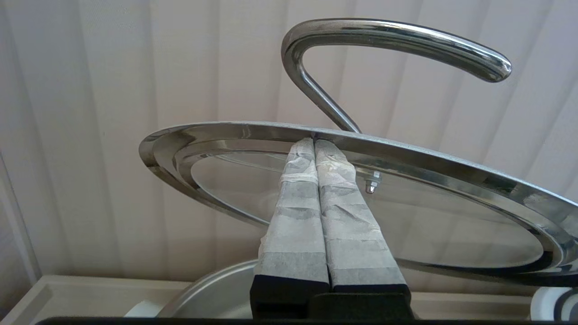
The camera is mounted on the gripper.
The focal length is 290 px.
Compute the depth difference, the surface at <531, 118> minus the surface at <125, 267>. -72 mm
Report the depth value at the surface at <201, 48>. 337 mm
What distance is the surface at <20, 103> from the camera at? 353 mm
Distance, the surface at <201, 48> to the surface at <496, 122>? 389 mm
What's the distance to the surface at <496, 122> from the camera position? 394 mm
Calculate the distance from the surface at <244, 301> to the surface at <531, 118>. 458 mm
